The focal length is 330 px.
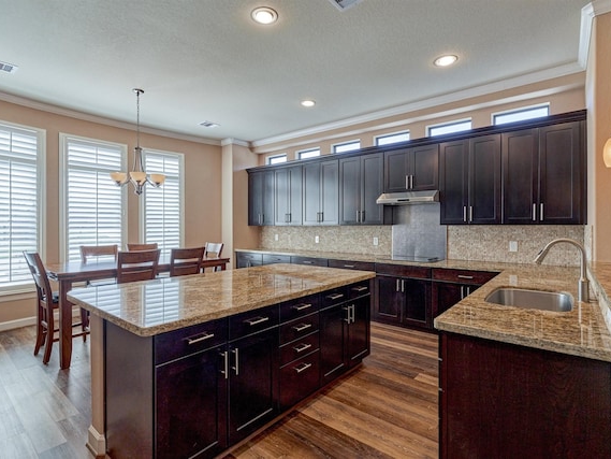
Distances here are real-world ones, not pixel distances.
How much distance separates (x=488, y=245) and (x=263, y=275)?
294 cm

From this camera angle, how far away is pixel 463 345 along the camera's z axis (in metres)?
1.51

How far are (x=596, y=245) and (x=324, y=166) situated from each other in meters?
3.60

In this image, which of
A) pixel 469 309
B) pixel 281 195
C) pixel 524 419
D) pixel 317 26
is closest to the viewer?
pixel 524 419

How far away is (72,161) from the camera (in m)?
4.72

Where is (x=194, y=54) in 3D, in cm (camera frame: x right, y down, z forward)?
(-107, -169, 321)

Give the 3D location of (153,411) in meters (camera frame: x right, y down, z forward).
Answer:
(-0.72, 0.86, 1.56)

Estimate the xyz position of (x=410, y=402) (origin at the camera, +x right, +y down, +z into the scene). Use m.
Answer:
(0.79, 1.30, 2.53)

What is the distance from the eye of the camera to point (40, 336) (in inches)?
133

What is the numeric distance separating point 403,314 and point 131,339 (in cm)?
341

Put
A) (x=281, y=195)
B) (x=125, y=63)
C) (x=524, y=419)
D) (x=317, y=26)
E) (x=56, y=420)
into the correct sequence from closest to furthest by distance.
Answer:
(x=524, y=419) → (x=56, y=420) → (x=317, y=26) → (x=125, y=63) → (x=281, y=195)

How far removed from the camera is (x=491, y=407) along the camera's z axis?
4.72 ft

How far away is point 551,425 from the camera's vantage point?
4.33 feet

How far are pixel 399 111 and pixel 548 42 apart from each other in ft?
6.24

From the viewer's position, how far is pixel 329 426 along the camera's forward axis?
2.23 meters

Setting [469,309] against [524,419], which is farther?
[469,309]

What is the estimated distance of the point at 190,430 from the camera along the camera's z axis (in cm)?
170

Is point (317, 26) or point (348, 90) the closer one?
point (317, 26)

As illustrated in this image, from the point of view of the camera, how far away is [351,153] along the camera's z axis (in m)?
5.05

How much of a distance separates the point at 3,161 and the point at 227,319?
4.23m

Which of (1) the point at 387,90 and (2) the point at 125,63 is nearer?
(2) the point at 125,63

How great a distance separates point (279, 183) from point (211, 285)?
3841 mm

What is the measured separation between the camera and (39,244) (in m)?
4.38
